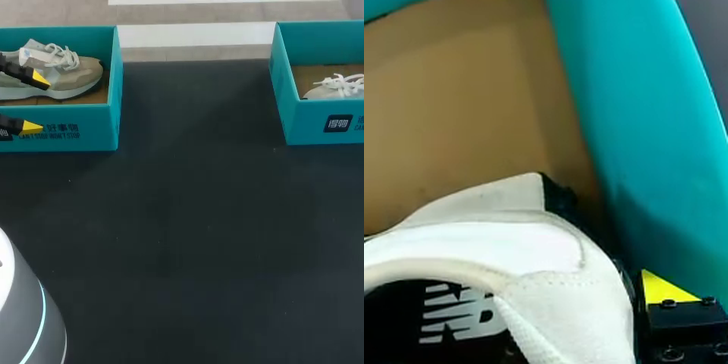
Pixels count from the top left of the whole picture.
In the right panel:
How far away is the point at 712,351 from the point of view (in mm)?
60

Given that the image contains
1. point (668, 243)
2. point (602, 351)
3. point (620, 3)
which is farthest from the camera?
point (668, 243)

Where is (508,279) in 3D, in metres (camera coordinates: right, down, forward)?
(-0.010, 0.024, 0.070)

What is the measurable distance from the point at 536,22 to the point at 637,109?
0.142 m

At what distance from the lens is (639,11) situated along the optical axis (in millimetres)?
98

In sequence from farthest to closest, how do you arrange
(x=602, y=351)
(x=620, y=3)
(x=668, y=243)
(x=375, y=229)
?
(x=375, y=229)
(x=668, y=243)
(x=620, y=3)
(x=602, y=351)

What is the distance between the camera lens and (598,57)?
15.2 cm

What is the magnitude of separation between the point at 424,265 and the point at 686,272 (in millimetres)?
116

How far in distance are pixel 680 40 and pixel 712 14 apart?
0.249m

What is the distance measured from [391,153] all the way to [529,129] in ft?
0.360

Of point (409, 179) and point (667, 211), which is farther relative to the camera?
point (409, 179)

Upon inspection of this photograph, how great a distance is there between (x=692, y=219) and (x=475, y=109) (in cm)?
16.7

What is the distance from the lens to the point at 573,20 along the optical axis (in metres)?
0.170

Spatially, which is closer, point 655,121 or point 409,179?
point 655,121

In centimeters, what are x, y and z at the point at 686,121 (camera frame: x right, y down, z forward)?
(5.0, -2.2, 9.3)

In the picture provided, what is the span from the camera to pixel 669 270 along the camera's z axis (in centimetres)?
14.3

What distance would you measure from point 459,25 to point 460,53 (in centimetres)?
2.6

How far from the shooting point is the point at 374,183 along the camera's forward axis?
19.7cm

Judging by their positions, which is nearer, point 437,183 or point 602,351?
point 602,351

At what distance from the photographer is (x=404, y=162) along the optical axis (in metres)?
0.201

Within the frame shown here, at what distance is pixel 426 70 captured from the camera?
20.4cm

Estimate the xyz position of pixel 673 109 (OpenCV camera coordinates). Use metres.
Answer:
(0.047, -0.028, 0.099)

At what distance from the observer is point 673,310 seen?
0.078m
